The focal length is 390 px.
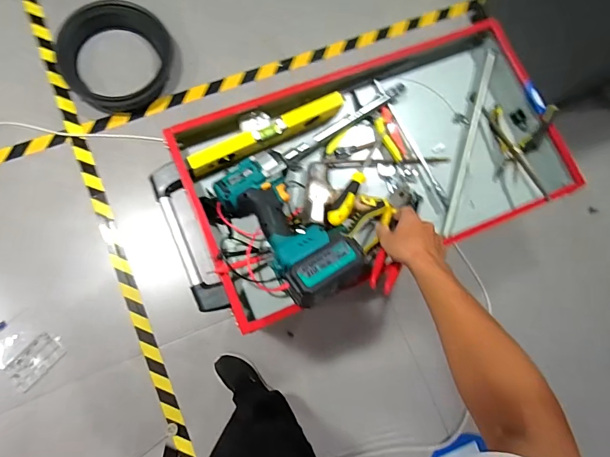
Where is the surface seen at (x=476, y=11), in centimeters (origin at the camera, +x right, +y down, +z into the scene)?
(67.1, -86.2, 160.6)

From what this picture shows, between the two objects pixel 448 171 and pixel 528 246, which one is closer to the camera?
pixel 448 171

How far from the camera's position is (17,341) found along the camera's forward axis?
1.109 meters

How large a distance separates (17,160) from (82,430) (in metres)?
0.904

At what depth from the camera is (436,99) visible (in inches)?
30.53

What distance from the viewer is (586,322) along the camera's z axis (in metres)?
1.673

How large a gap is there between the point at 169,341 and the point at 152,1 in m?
1.324

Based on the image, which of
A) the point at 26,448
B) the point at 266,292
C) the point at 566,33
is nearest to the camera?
the point at 266,292

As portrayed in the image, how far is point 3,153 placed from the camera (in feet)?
3.941

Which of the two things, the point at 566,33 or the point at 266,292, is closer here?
the point at 266,292

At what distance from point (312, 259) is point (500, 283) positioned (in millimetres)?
1311

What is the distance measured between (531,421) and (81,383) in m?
1.250

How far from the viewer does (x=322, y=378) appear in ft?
4.261

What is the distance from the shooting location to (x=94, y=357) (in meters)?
1.164

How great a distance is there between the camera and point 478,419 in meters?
0.375

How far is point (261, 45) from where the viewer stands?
142.9cm

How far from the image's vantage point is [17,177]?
121.9 cm

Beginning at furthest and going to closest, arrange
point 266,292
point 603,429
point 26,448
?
1. point 603,429
2. point 26,448
3. point 266,292

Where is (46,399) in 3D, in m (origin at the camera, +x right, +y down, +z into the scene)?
(-0.803, 0.532, 1.125)

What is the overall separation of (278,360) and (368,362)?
0.979 feet

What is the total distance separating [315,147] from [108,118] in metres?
0.974

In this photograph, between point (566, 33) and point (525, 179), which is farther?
point (566, 33)

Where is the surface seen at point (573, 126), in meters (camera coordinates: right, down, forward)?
(1.084, -0.416, 1.693)
